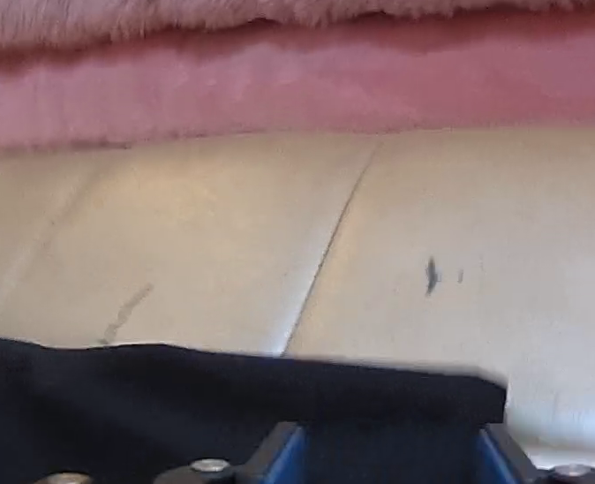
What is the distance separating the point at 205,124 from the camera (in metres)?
0.402

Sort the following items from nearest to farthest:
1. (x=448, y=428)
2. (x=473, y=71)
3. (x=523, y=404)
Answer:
1. (x=448, y=428)
2. (x=523, y=404)
3. (x=473, y=71)

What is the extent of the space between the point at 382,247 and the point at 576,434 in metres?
0.115

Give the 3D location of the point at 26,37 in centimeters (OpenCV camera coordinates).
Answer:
(-22.5, -16.7, 49.4)

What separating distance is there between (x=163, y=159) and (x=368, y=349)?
0.691ft

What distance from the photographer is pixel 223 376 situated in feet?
0.665

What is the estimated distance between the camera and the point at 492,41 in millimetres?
324

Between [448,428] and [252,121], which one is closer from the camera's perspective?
[448,428]

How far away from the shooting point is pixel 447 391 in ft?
0.585

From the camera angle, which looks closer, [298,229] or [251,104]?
[298,229]

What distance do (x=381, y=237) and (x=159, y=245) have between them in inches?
4.71

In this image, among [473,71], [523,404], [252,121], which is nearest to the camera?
[523,404]

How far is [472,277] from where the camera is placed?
24.1 cm

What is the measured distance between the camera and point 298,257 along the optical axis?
28.7 centimetres

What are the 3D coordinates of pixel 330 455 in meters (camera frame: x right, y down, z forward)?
(0.008, 0.059, 0.177)

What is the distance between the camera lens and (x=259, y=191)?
334 millimetres

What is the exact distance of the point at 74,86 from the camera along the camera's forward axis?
18.88 inches

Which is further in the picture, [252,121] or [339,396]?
[252,121]

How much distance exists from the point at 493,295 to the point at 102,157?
29.3cm

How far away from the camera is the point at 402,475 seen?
0.546 feet

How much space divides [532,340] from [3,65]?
0.509 meters

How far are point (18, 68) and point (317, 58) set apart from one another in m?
0.296

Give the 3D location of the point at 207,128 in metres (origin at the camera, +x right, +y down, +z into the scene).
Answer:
(-0.056, -0.069, 0.400)
